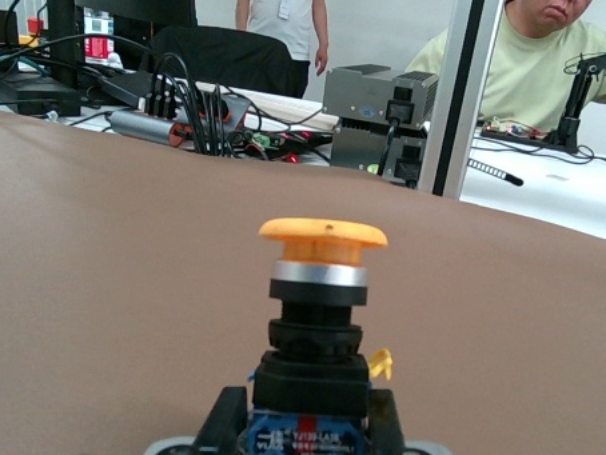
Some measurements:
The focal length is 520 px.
Checking the point at column 510, row 106 against the point at column 307, row 340, the farther from the camera turns out to be the point at column 510, row 106.
Along the camera's viewing axis, the point at column 533, row 358 is twenty-seven centimetres out.
The depth of the point at column 511, row 255 is forty centimetres.
From the lens, the point at column 183, row 296 is about twenty-nine centimetres away.
